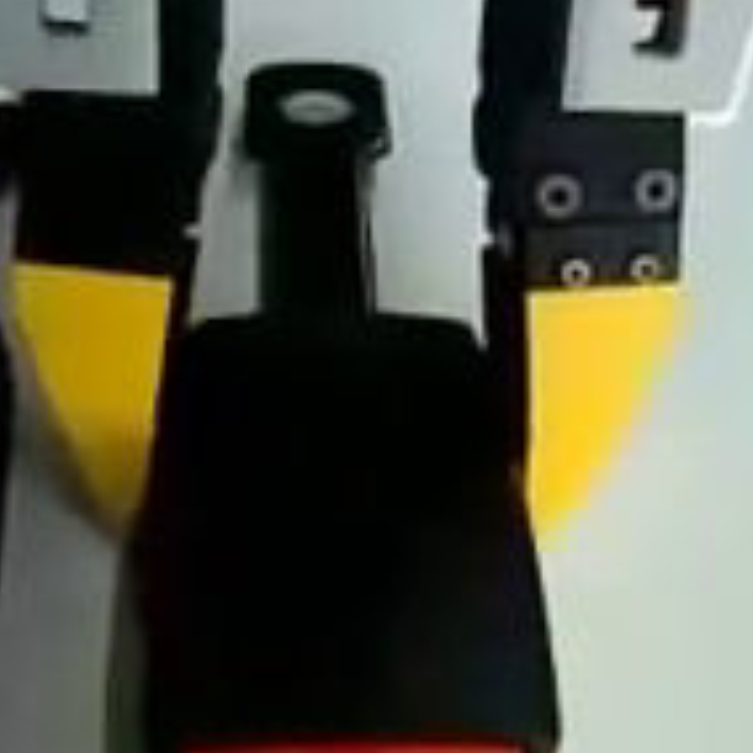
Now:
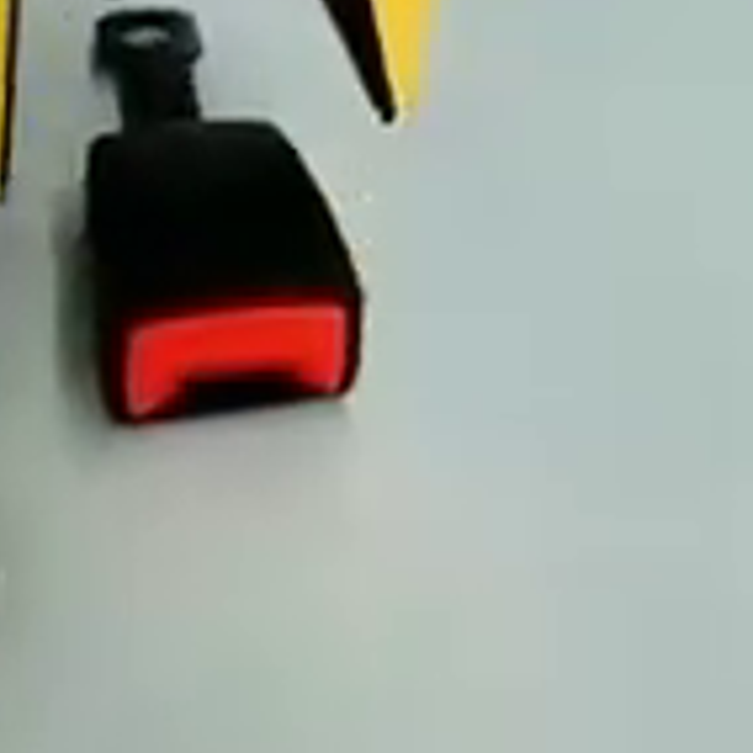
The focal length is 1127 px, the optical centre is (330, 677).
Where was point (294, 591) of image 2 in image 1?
out of view
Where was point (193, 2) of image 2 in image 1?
[384, 68]
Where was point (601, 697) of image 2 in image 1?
out of view
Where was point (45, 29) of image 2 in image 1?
hidden
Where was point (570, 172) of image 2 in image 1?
out of view
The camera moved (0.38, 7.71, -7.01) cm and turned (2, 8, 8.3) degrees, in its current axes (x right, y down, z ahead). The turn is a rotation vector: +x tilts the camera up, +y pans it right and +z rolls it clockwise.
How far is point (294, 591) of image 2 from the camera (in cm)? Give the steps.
In image 1: out of view, so can't triangulate
Estimated depth: about 20.6 cm
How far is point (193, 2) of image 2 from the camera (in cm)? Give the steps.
In image 1: (384, 68)
Lens distortion: too large to triangulate
Estimated depth: about 30.7 cm
